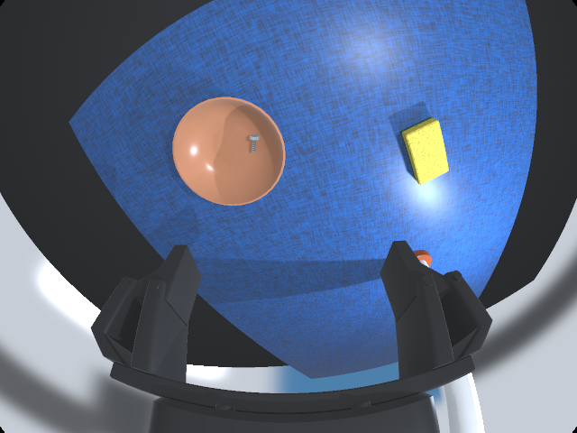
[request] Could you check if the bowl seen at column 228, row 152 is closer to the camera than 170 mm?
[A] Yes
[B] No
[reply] [B]
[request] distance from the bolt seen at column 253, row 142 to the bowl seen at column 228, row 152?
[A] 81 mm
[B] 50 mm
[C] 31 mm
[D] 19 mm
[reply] [B]
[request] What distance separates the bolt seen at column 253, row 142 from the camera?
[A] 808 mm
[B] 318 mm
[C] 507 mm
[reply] [B]
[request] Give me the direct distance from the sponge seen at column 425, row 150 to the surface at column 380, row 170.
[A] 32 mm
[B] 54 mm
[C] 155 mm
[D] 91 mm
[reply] [D]
